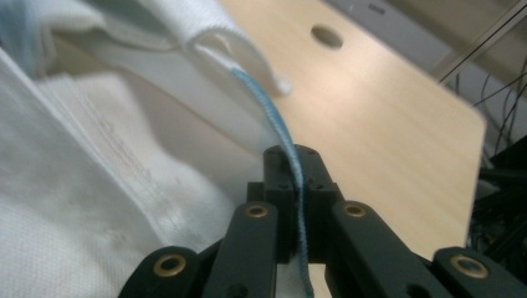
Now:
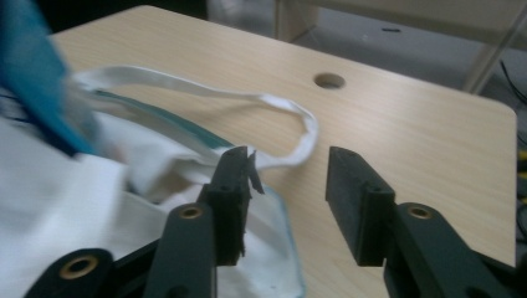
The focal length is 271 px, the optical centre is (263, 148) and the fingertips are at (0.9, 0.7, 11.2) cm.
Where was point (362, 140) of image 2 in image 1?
[345, 110]
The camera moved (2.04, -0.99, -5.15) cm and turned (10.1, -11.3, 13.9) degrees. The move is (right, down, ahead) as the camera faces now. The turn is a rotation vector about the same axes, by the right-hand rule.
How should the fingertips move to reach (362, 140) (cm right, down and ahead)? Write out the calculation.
In image 1: (345, 110)
Lens distortion: small
Corrected for the turn = (345, 110) rotated by (-10.1, 11.3, -13.9) degrees = (399, 130)
Disparity in x = 399 - 362 = 37 px
Pixels from centre = 399 - 263 = 136 px
Depth = (focal length * move right - pixels from centre * move ahead) / disparity = (271 * 2.04 - 136 * (-5.15)) / 37 = (552.84 - (-700.4)) / 37 = 1253.24 / 37 = 33.9 cm
Right of the camera = (x - centre x) * depth / focal length = (362 - 263) * 33.9 / 271 = 12.4 cm
Down from the camera = (y - centre y) * depth / focal length = (140 - 148) * 33.9 / 271 = -1.0 cm
From the fingertips = (right, down, depth) - fingertips = (12.4, -1.0, 33.9) - (0.9, 0.7, 11.2) = (11.5, -1.7, 22.7) cm
Would closing now pinch that exact spot? no
